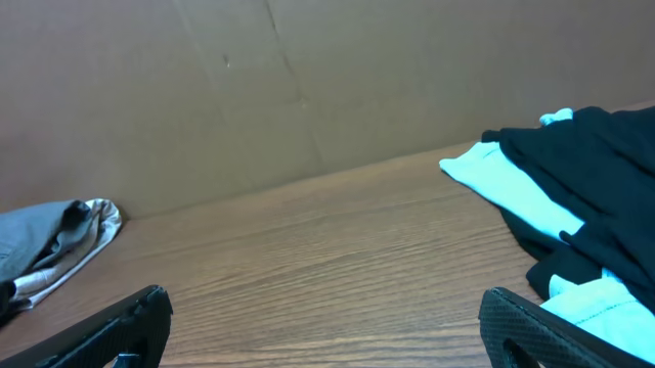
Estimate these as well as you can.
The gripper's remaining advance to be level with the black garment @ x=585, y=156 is 31.0 centimeters.
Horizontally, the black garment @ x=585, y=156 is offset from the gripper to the right.
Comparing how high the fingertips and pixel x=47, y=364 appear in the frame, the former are higher.
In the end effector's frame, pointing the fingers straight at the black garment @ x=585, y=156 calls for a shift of 31.8 centimeters right and 6.7 centimeters down.
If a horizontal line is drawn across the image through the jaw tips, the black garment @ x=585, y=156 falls above it.
